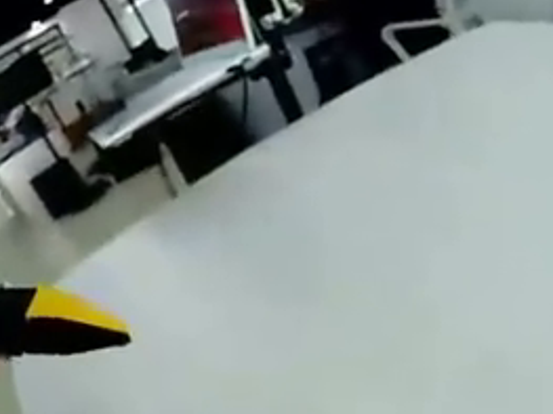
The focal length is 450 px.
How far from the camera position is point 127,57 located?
4.84 meters

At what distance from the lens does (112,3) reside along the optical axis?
4618 millimetres

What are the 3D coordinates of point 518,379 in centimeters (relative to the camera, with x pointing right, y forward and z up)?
(11.9, 18.0, -7.4)

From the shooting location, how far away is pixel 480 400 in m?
0.18

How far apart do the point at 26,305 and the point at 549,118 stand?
0.49 metres

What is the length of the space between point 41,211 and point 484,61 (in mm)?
3471

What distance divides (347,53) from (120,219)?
5.922 feet

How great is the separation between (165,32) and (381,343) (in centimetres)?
507.9

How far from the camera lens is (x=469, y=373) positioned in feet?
0.64

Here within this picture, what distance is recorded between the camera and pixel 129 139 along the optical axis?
54.1 centimetres

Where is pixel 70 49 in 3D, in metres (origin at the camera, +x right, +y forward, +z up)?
(-2.165, 4.370, 1.860)

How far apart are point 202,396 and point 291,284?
0.336 ft

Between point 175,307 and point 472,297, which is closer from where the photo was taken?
point 472,297

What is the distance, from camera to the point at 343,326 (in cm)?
25.3

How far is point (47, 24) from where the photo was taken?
4317 millimetres

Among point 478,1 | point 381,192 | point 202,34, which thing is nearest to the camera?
point 381,192

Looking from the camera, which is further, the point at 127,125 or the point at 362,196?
the point at 127,125

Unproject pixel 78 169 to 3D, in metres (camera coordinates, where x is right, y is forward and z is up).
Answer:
(-1.566, 3.349, 0.356)

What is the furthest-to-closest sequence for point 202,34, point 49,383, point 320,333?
1. point 202,34
2. point 49,383
3. point 320,333

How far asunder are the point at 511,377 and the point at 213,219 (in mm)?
328

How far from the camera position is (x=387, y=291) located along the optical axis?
26.8cm

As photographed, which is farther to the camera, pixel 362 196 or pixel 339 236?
pixel 362 196

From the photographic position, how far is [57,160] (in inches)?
127.44
